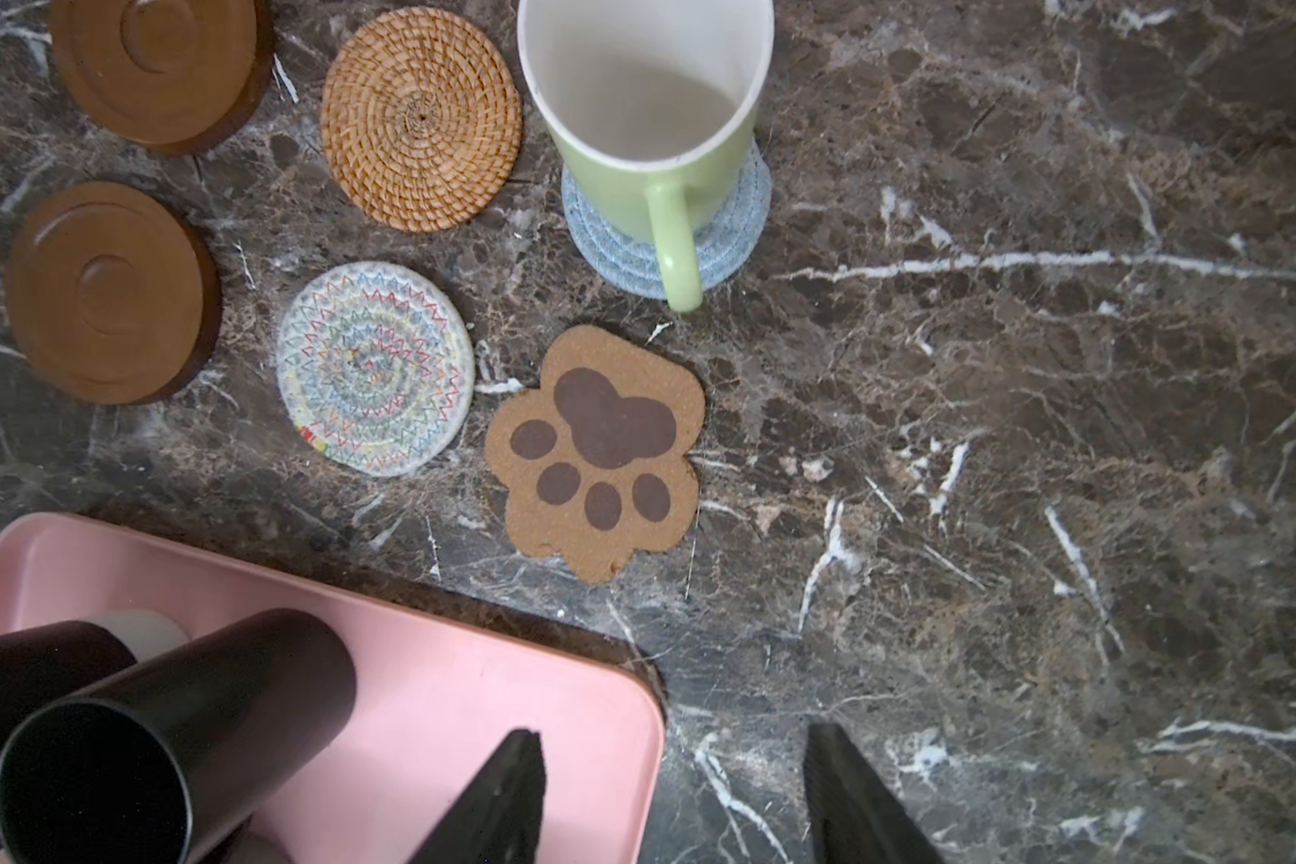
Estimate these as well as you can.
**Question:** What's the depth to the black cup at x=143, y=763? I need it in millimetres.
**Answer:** approximately 243 millimetres

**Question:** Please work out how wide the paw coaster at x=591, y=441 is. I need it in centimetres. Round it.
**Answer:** approximately 12 centimetres

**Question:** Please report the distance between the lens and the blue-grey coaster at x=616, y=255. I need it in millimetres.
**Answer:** approximately 270 millimetres

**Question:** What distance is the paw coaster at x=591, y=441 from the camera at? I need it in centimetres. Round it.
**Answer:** approximately 28 centimetres

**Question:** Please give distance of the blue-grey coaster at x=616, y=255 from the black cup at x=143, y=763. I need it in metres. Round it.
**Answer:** approximately 0.32 metres

